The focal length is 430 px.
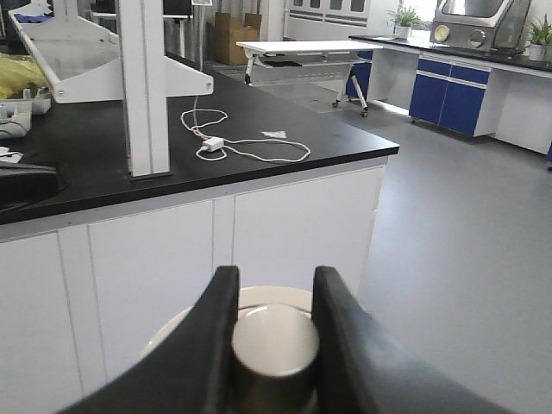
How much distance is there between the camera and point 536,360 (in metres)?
1.559

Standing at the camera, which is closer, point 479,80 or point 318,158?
point 318,158

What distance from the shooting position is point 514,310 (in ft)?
5.958

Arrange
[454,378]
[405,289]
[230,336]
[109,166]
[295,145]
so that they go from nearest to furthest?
1. [230,336]
2. [109,166]
3. [295,145]
4. [454,378]
5. [405,289]

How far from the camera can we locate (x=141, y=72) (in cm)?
81.1

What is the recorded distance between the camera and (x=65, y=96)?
31.16 inches

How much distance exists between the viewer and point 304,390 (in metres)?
0.104

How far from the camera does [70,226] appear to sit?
0.817 meters

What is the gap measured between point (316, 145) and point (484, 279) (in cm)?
127.7

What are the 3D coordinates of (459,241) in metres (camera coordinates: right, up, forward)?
(0.994, -0.272, 2.342)

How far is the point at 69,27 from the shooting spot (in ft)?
5.125

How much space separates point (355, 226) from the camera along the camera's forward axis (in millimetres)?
1346

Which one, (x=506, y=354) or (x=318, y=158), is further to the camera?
(x=506, y=354)

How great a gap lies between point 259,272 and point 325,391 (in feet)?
3.602

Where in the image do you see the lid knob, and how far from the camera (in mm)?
[275,341], 109 mm

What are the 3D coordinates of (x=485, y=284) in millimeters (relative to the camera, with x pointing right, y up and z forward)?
(959, -429, 1982)

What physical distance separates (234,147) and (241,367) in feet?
3.523

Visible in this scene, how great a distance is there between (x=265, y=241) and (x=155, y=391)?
42.81 inches
